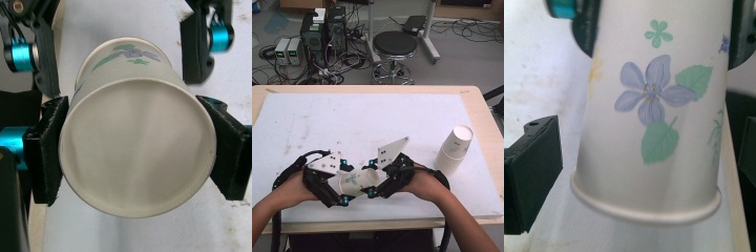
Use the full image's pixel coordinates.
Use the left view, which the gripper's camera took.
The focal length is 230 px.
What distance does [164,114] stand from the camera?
80 millimetres

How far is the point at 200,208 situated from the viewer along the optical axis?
18.8cm

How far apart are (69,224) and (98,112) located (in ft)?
0.430

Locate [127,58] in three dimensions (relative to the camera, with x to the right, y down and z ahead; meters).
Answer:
(0.001, -0.029, 0.096)

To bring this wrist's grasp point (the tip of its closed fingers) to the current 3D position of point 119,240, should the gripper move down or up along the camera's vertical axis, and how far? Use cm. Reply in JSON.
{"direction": "down", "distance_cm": 8.0}

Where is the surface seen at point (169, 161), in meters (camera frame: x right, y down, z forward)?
(0.016, 0.013, 0.086)

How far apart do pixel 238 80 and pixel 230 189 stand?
0.688 feet

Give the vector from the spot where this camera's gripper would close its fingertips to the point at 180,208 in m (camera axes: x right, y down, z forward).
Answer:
(0.042, 0.060, 0.074)

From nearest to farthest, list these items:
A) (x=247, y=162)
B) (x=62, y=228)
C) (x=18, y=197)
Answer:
(x=18, y=197) → (x=247, y=162) → (x=62, y=228)

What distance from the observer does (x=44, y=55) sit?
12.1cm

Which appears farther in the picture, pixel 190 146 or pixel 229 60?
pixel 229 60

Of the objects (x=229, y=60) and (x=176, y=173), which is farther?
(x=229, y=60)

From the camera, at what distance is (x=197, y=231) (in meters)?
0.179

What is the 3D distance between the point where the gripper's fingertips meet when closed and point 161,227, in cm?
10.1

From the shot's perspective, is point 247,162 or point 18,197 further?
point 247,162

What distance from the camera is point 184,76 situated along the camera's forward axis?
14.8 cm

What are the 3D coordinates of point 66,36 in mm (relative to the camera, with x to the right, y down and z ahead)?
(-74, -112, 281)

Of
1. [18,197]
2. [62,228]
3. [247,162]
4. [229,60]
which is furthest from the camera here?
[229,60]

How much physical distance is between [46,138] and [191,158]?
0.053 m

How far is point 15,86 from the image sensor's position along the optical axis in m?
0.977

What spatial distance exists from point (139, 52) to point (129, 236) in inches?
5.41

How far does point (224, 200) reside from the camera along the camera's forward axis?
0.629 feet

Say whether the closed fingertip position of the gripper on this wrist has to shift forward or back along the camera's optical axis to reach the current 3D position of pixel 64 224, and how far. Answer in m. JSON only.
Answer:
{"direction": "forward", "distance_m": 0.063}

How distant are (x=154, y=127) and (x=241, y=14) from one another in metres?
0.319

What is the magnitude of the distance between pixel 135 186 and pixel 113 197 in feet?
0.033

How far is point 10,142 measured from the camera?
0.077m

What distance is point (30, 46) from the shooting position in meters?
0.119
